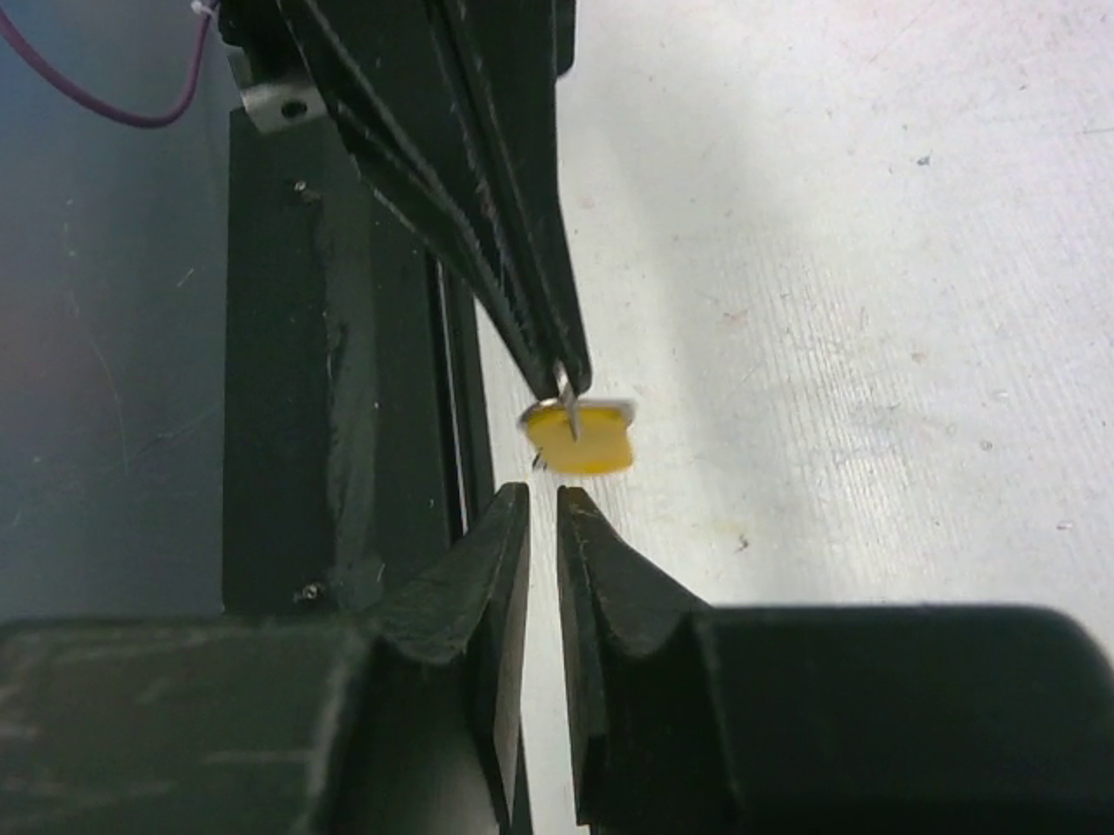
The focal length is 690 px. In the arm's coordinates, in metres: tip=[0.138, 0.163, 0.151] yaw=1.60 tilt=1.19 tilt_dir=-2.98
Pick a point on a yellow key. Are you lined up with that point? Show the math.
Yellow key: pixel (601, 451)
Where the gripper would land if lowered vertically: (655, 562)
Gap right in the picture ≈ 0.015 m, after correcting for the viewing angle (in raw pixels, the point is left of the landing spot)
Gap up in the picture ≈ 0.009 m
Picture right, in the arm's axes = (cos(yaw), sin(yaw)) = (cos(1.60), sin(1.60)) = (-0.029, 1.000)
Picture up, in the arm's axes = (-sin(yaw), cos(yaw)) = (-1.000, -0.029)
Move = gap right * picture right + gap up * picture up = 0.015 * (-0.029, 1.000) + 0.009 * (-1.000, -0.029) = (-0.009, 0.015) m
New position = tip + move = (0.138, 0.163) + (-0.009, 0.015) = (0.129, 0.178) m
Length of the move = sqrt((-0.009)^2 + 0.015^2) = 0.017 m
Lined up (within 0.02 m)? 0.017 < 0.02, so yes
